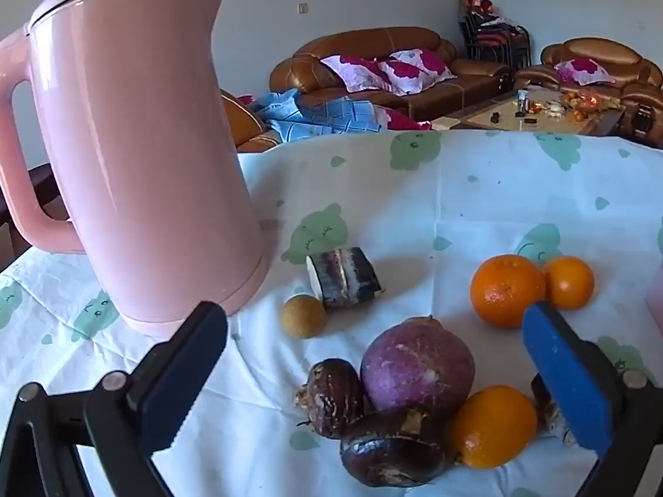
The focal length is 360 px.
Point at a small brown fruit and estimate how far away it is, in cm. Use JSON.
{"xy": [304, 312], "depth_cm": 19.7}
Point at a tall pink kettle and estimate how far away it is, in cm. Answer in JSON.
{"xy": [113, 57], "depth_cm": 13.7}
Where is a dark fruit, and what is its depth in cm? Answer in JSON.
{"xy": [330, 396], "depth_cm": 12.9}
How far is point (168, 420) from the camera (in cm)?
6.0
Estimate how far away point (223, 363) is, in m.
0.184
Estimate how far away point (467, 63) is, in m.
3.258
